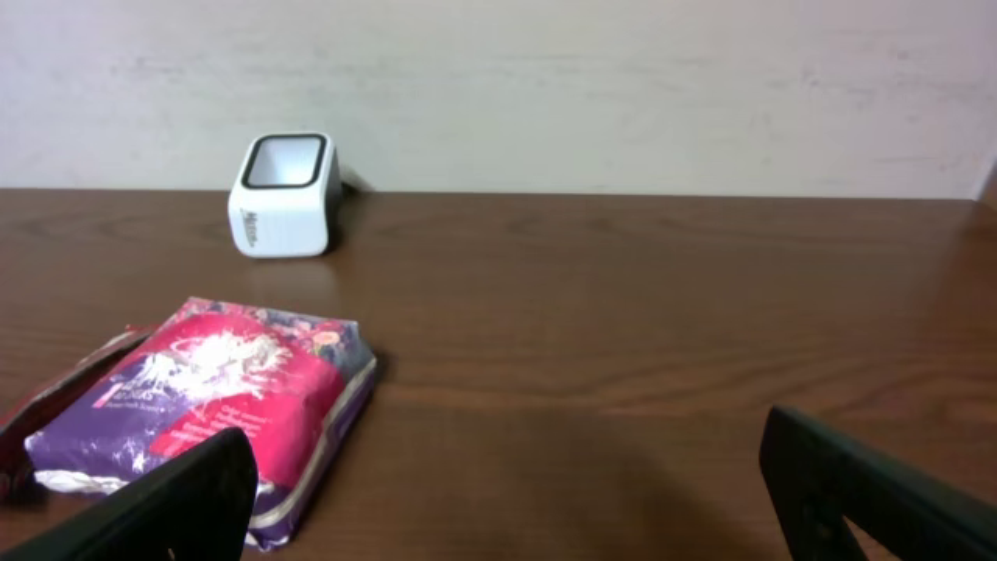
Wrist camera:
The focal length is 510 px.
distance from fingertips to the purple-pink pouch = 206 millimetres
